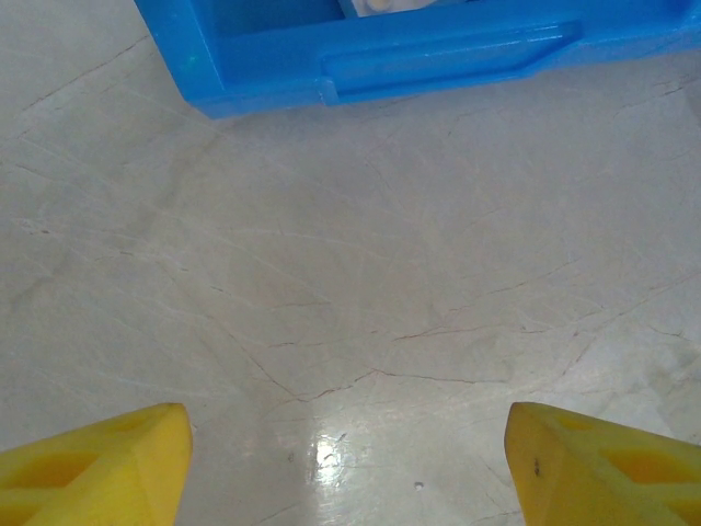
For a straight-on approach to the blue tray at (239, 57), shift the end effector three centimetres left and seven centimetres up.
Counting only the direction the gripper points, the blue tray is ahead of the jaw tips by six centimetres.
